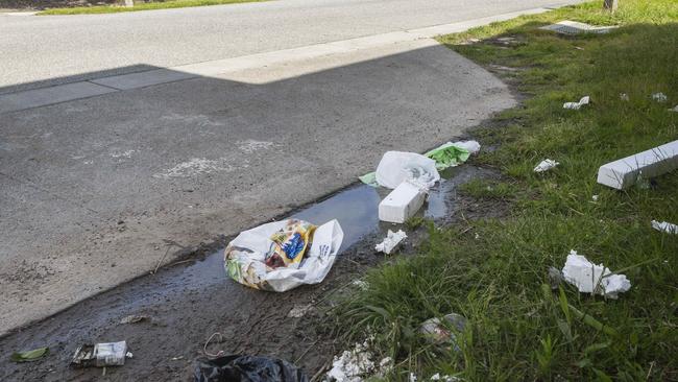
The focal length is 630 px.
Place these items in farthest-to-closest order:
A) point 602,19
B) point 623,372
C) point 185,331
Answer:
1. point 602,19
2. point 185,331
3. point 623,372

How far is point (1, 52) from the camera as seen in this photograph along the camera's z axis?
27.8 ft

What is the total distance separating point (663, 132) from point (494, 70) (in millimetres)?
3590

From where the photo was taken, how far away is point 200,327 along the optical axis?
2.79m

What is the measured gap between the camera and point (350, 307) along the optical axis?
2842mm

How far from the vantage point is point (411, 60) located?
8859 millimetres

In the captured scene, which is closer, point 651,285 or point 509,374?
point 509,374

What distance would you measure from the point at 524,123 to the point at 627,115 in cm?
88

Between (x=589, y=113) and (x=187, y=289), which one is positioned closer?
(x=187, y=289)

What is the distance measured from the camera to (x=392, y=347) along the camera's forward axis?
8.30 feet

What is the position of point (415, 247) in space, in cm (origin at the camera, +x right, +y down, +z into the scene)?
(42, 32, 351)

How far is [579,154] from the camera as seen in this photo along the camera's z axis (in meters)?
4.70

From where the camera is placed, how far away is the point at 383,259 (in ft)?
11.3

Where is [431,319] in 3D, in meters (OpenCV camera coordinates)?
(0.39, 0.54, 2.68)

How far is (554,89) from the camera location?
7.23 meters

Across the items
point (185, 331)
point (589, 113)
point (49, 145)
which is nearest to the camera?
point (185, 331)

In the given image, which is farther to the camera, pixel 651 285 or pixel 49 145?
pixel 49 145

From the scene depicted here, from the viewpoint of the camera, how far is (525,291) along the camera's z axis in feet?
9.17

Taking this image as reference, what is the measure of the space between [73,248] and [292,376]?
1627mm

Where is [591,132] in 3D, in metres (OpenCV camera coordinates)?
(2.08, -0.49, 5.21)

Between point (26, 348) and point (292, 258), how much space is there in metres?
1.30

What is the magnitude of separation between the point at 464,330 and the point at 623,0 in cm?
1585

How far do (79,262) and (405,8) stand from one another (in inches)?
520
